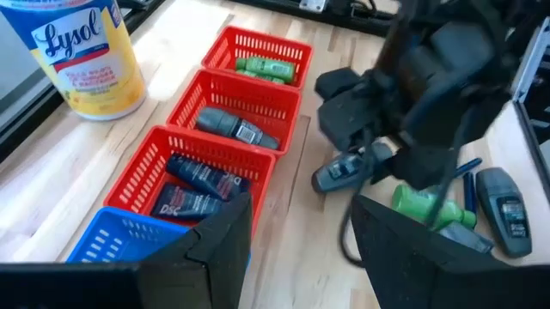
The dark grey oval tube seen at (229, 126), relative to the gripper: left side or right side?
Left!
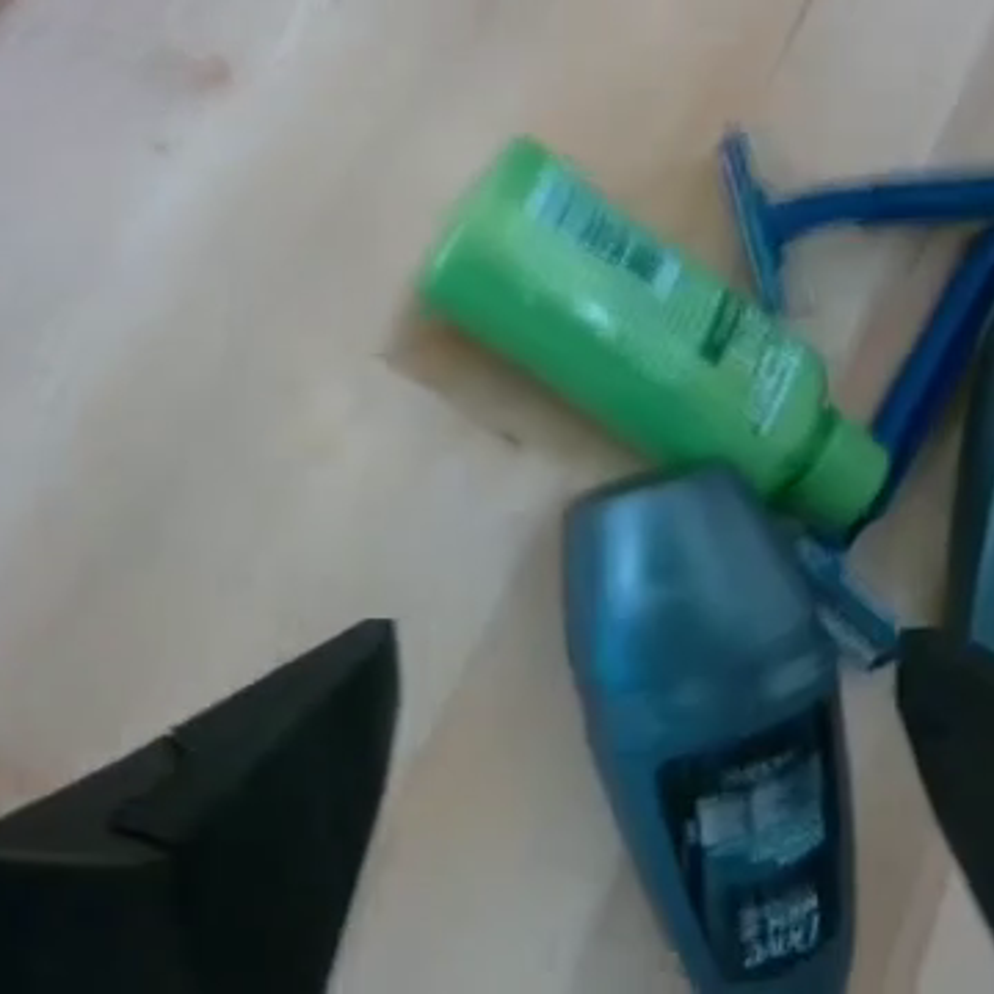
The grey oval deodorant tube seen at (710, 724), relative to the gripper: left side or right side?
Right!
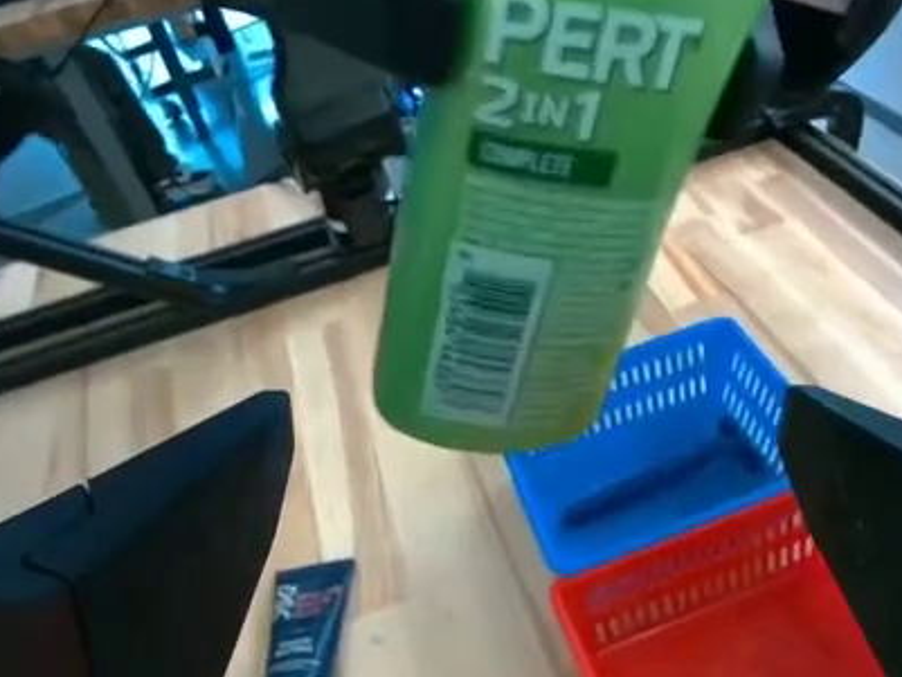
The blue tube seen at (302, 635), relative to the gripper: left side or right side?
Left!
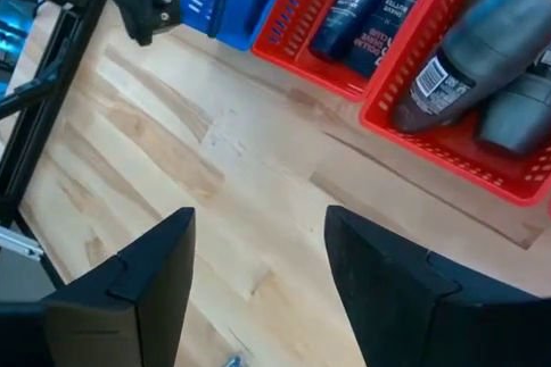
The red basket seen at (449, 161), relative to the gripper: left side or right side?
Right!
